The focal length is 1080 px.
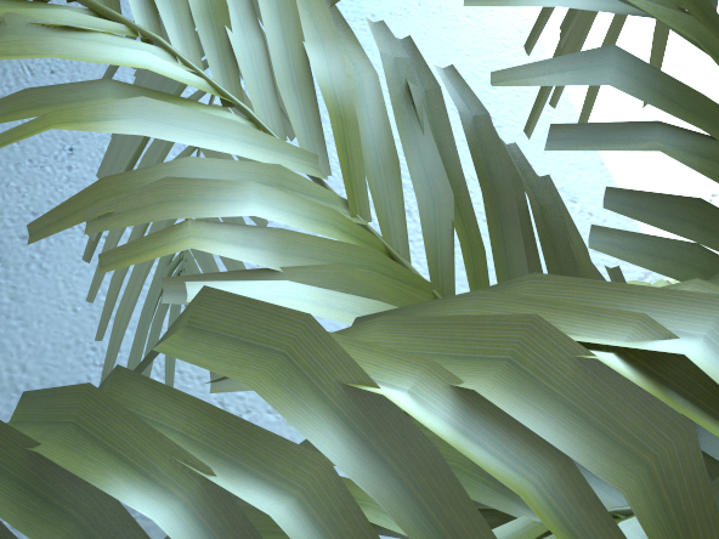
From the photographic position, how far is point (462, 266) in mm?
1108

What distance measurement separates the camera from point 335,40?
1.15 feet

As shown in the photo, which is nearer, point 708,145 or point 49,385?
point 708,145

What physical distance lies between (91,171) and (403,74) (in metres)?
0.78

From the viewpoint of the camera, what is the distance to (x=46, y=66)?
118 cm

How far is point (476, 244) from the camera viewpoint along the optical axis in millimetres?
352

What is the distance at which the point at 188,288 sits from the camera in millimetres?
305

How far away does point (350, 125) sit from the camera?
35 cm

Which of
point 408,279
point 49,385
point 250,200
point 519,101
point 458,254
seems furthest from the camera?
point 519,101

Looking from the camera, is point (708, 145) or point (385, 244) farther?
point (385, 244)

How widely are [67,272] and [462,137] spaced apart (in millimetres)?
486

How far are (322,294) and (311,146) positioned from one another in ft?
0.18

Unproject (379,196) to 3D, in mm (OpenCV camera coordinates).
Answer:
(7, -24, 351)

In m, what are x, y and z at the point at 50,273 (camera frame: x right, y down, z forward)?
(-0.29, 0.00, 1.00)

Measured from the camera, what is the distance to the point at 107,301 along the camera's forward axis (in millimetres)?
736

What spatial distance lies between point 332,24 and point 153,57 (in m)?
0.06

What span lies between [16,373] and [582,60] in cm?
71

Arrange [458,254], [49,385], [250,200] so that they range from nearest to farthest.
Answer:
[250,200] < [49,385] < [458,254]

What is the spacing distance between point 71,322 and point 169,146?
1.15 feet

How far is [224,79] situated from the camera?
35 centimetres

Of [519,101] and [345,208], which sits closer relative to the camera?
[345,208]

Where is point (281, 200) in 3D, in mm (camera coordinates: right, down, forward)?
(-24, -21, 325)

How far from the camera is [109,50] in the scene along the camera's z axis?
1.10ft
